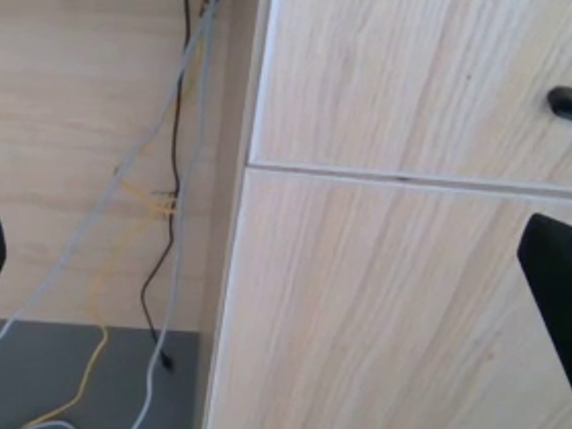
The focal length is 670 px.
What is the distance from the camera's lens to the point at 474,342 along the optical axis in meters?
0.517

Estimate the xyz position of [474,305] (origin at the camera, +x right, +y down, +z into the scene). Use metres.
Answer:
(0.134, 0.067, 0.490)

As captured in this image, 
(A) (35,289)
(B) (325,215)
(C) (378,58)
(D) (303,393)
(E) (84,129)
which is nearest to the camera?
(C) (378,58)

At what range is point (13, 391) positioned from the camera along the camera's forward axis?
1027mm

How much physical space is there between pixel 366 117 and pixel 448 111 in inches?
1.79

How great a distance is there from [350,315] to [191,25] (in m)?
0.416

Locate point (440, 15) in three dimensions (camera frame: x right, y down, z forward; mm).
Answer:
(77, -101, 355)

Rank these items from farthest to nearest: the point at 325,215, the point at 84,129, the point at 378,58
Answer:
the point at 84,129 > the point at 325,215 > the point at 378,58

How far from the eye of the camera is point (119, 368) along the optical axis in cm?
108.6

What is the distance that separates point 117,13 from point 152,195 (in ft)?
0.881

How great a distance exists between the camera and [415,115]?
1.283 ft

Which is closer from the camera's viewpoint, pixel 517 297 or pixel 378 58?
pixel 378 58

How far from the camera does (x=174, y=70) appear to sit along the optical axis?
0.796 meters

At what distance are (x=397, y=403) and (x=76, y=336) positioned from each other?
0.715m

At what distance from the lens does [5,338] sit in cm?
108.8

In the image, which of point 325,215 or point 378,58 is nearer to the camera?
point 378,58

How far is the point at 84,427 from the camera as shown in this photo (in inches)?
39.78

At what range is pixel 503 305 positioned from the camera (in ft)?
1.608

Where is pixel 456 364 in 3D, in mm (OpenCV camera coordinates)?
(133, 121, 534)

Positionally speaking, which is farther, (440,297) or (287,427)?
(287,427)

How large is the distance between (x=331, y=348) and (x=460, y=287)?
11.1 cm

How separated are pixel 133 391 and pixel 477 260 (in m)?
0.759

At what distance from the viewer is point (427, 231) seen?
0.445m
